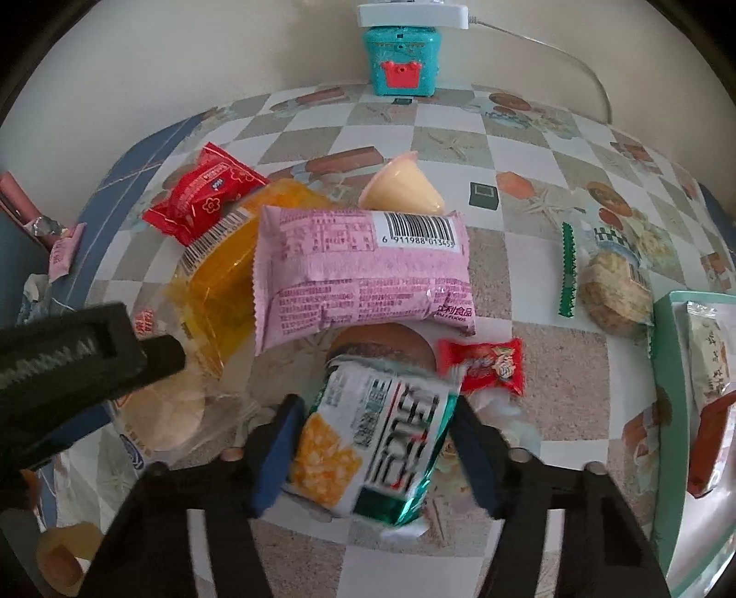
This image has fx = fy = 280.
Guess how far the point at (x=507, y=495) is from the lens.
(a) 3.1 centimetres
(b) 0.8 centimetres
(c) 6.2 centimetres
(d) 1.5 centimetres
c
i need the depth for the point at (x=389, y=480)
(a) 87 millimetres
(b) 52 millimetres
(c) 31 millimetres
a
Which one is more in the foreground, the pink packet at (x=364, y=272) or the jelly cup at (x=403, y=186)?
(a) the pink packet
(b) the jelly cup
a
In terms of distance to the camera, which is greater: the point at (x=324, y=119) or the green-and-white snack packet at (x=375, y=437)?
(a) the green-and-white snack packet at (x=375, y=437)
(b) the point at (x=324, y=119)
b
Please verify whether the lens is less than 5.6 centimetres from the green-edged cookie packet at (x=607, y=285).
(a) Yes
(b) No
b
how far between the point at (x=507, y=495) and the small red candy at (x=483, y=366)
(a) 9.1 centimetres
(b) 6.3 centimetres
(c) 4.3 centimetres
b
